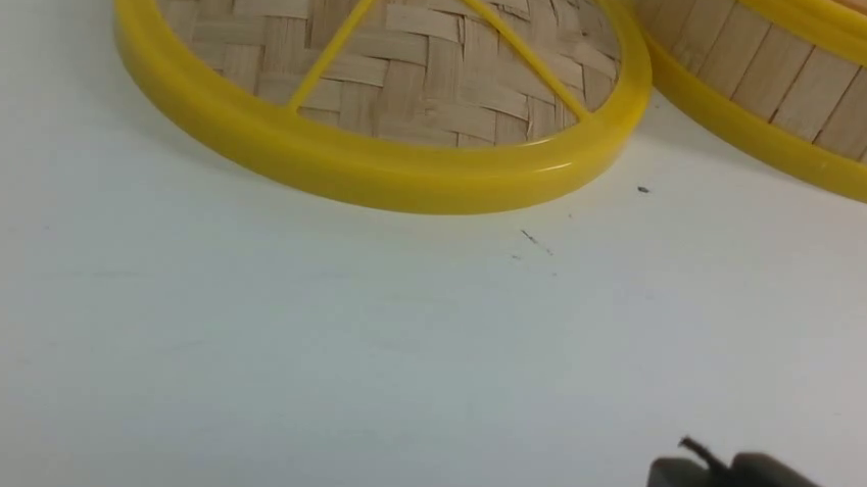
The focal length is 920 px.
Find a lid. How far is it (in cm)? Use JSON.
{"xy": [394, 57], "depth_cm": 33.4}
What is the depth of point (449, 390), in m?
0.263
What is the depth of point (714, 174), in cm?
36.7
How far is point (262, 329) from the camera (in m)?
0.267
